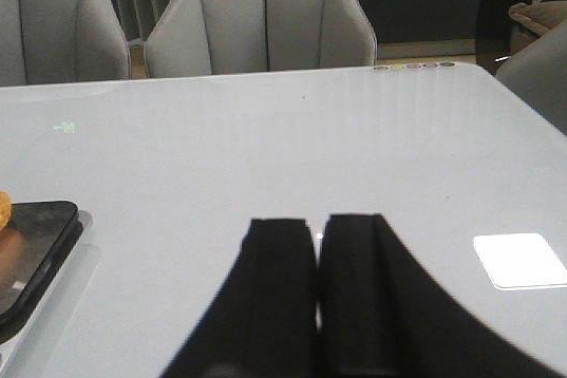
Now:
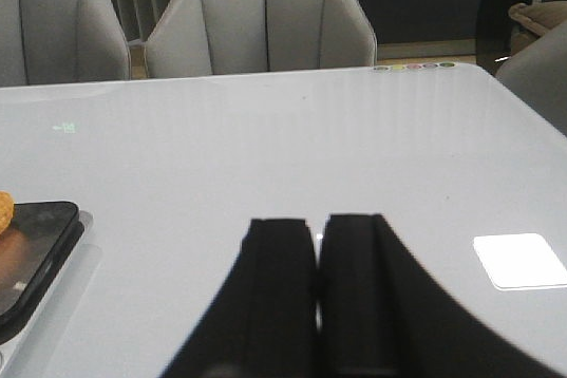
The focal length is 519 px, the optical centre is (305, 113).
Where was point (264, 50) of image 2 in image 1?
[264, 49]
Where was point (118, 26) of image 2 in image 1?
[118, 26]
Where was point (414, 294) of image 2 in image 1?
on the gripper
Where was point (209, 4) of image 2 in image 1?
[209, 4]
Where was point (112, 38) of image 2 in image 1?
[112, 38]
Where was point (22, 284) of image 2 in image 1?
[21, 284]
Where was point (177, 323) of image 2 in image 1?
[177, 323]
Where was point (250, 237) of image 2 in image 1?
on the gripper
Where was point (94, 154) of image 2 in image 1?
[93, 154]
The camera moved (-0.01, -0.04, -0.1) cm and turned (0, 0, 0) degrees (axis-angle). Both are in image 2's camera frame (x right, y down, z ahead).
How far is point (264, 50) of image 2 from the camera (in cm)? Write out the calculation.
In image 1: (264, 49)
Lens distortion: small
Without the rotation = (264, 49) rotated by (0, 0, 0) degrees = (264, 49)
Disparity in y = 49 - 50 = -1 px, too small to triangulate
Depth: about 116.0 cm
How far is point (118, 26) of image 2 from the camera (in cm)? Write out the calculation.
In image 1: (118, 26)
Lens distortion: small
Without the rotation = (118, 26) rotated by (0, 0, 0) degrees = (118, 26)
Disparity in x = 118 - 118 = 0 px, too small to triangulate
Depth: about 107.1 cm
